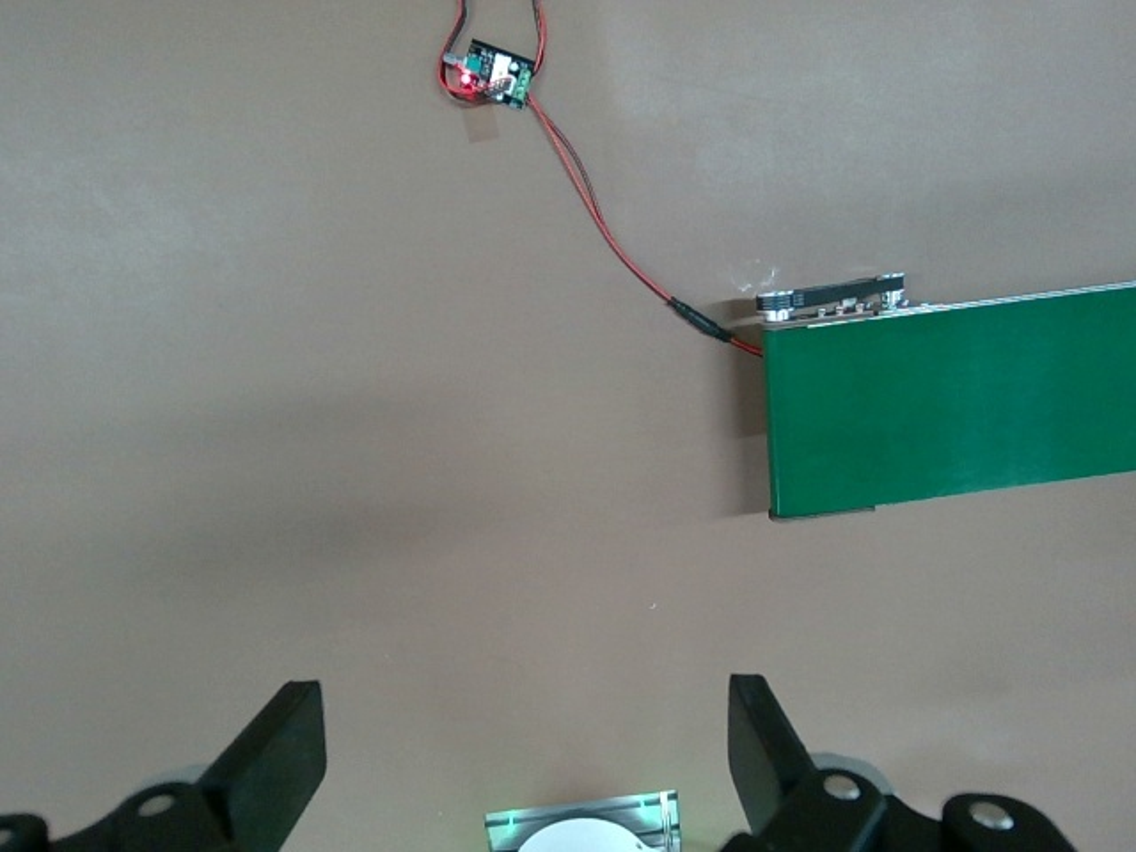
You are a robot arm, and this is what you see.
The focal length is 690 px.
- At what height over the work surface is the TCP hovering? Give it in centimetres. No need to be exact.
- Around 43 cm.
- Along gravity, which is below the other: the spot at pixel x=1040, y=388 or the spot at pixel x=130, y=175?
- The spot at pixel x=130, y=175.
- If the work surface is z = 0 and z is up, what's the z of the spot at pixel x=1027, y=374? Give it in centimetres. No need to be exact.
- Around 7 cm.
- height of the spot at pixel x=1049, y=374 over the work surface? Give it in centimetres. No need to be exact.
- Around 7 cm.
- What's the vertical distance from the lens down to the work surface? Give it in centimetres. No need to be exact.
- Around 57 cm.
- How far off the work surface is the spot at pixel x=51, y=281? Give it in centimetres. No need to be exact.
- Around 0 cm.
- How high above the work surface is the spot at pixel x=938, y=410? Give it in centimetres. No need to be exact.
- Around 7 cm.
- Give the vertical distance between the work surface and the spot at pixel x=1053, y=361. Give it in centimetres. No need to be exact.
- Around 7 cm.
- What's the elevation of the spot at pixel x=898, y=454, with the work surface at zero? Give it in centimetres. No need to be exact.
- Around 7 cm.
